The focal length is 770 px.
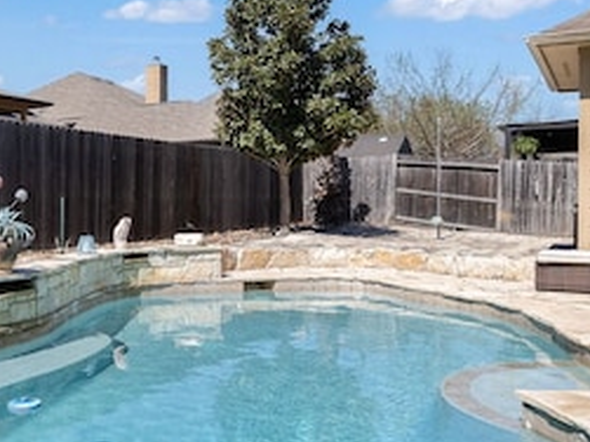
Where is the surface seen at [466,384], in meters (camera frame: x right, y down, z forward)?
(1.22, 1.20, 6.07)

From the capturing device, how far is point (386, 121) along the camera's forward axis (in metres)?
34.1

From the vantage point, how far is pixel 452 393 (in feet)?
19.2

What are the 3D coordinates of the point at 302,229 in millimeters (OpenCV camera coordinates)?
(83, 191, 18747)

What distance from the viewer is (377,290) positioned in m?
10.9

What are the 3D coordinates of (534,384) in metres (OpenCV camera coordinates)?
(1.70, 1.20, 6.14)

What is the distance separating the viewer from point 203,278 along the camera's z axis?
11.4 metres

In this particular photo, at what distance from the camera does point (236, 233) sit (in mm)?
16699

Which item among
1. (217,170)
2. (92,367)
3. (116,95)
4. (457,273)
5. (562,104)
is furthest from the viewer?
(562,104)

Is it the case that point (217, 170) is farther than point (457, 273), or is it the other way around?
point (217, 170)

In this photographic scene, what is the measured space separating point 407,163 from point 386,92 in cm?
1408

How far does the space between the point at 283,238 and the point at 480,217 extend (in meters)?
6.28

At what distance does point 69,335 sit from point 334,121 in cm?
1013

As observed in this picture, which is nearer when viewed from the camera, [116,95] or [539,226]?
[539,226]

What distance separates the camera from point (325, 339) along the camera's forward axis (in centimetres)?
837

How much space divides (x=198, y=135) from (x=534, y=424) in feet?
75.4

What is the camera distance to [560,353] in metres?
7.29

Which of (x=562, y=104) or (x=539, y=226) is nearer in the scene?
(x=539, y=226)

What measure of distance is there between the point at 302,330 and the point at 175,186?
6.74 metres

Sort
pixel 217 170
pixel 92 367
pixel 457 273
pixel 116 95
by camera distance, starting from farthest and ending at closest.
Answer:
pixel 116 95
pixel 217 170
pixel 457 273
pixel 92 367

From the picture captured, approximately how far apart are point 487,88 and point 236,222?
64.5ft

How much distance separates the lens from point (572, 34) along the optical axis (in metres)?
9.81

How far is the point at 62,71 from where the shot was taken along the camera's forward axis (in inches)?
1265
